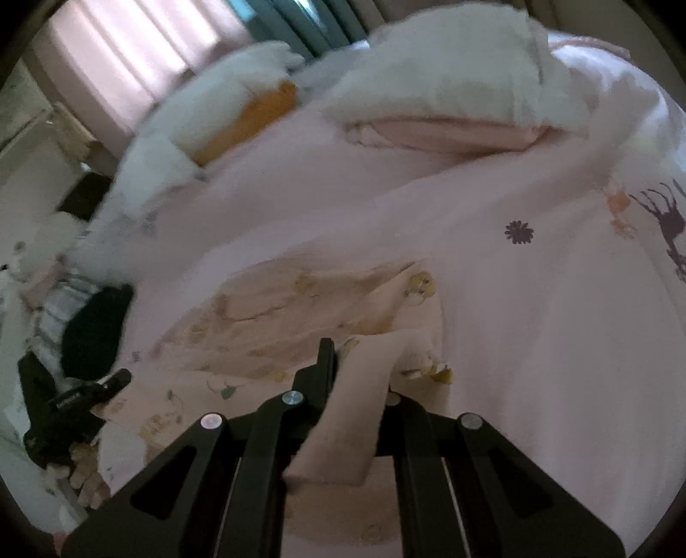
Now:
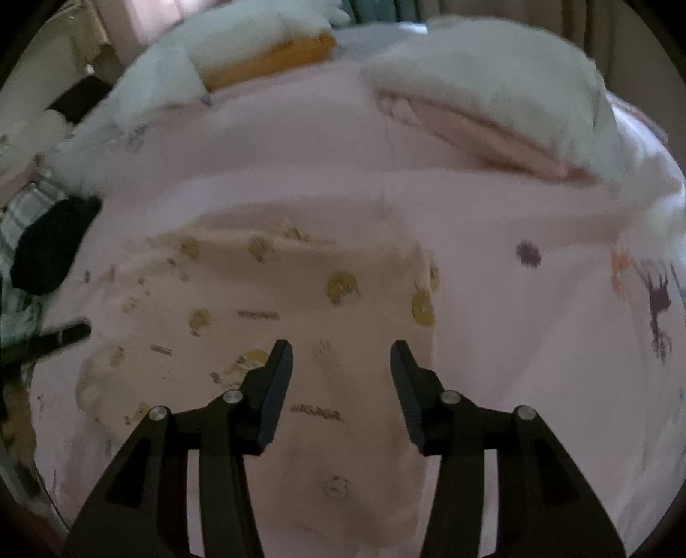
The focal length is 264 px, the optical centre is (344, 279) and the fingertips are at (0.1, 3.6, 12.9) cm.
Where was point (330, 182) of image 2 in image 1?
[326, 222]
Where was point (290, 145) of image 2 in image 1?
[285, 199]
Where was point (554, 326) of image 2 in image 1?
[562, 292]
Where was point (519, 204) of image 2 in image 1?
[497, 185]
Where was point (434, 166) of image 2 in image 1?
[415, 178]
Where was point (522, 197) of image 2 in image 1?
[498, 178]
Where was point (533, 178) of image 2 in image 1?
[505, 154]
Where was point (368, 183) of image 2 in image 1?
[360, 214]
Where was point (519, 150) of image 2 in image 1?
[479, 133]
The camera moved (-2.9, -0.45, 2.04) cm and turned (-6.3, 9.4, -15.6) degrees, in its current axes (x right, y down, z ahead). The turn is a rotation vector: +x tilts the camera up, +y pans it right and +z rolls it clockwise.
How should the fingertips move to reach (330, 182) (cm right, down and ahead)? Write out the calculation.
Match in image 1: (326, 222)
Lens distortion: small
Corrected for the turn = (326, 222) rotated by (6.3, -9.4, 15.6) degrees = (302, 181)
Shift in x = 302 − 330 = -28 px
Pixels from centre = 302 − 344 = -42 px
Depth = (focal length × move right − pixels from centre × move ahead) / shift = (264 × (-2.9) − (-42) × 2.04) / (-28) = (-765.6 − (-85.68)) / (-28) = -679.92 / (-28) = 24.3 cm
Right of the camera ≈ -1.3 cm
Down from the camera ≈ -9.4 cm
Offset = (right, down, depth) − fingertips = (-1.3, -9.4, 24.3) − (0.1, 3.6, 12.9) = (-1.4, -13.0, 11.4) cm
Between the fingers? no
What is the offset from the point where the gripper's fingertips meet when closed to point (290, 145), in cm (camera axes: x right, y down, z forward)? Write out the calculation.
Match in image 1: (285, 199)
Lens distortion: too large to triangulate
Estimated depth ≈ 28.1 cm
Right of the camera ≈ -6.5 cm
Down from the camera ≈ -16.0 cm
Offset = (right, down, depth) − fingertips = (-6.5, -16.0, 28.1) − (0.1, 3.6, 12.9) = (-6.6, -19.6, 15.2) cm
Between the fingers? no
